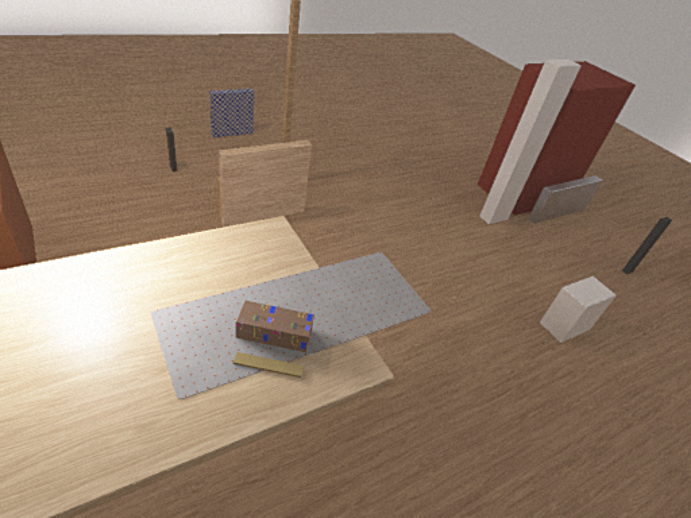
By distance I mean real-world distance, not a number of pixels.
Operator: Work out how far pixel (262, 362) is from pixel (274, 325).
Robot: 7.8 centimeters
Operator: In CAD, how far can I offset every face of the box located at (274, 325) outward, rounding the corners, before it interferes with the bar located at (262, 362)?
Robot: 3.8 centimeters
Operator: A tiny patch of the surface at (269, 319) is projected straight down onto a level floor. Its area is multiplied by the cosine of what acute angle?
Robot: 0 deg
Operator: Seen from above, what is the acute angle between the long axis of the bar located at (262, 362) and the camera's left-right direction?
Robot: 8 deg
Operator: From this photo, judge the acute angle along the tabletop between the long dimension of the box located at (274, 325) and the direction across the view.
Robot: 8 deg
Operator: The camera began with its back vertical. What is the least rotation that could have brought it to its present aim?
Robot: 41 deg
